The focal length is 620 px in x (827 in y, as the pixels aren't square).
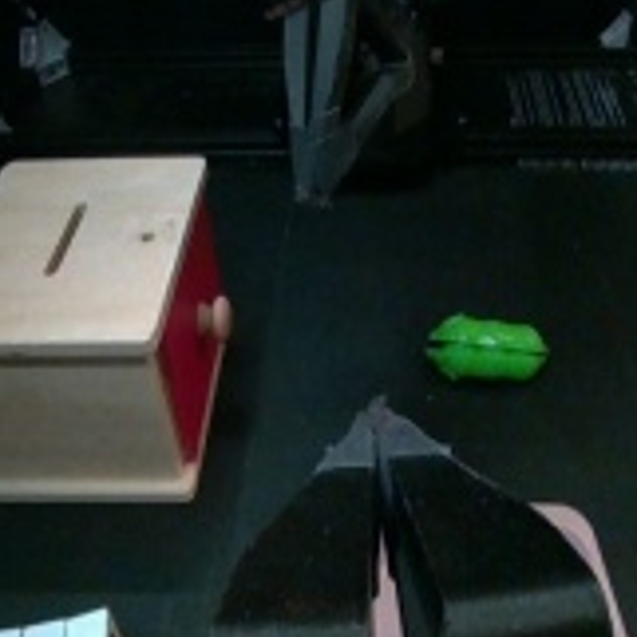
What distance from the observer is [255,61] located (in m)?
0.848

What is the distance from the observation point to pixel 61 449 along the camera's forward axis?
0.425m

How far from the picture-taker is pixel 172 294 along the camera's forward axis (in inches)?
15.53

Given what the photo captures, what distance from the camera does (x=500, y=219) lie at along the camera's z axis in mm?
610

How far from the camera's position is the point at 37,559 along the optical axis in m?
0.420

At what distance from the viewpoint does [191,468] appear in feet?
1.446

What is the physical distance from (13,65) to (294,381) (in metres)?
0.565

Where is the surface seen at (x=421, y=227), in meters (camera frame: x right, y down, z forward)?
(0.102, -0.067, 0.611)

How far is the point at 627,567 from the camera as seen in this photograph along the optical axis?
38.1cm

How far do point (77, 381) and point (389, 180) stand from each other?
38.0 cm

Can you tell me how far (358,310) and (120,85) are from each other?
1.545 ft

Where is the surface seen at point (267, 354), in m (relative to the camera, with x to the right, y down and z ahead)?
(-0.042, 0.023, 0.521)

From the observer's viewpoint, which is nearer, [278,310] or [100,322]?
[100,322]

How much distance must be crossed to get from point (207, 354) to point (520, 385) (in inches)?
9.58

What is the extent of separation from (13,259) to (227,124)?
37.6cm

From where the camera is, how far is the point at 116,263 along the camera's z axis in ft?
1.346

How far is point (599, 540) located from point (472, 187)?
1.084 ft

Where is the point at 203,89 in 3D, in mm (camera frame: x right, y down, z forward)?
(-146, -220, 815)

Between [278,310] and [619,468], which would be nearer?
[619,468]

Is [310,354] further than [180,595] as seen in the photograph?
Yes

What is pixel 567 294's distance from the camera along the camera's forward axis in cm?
53.8
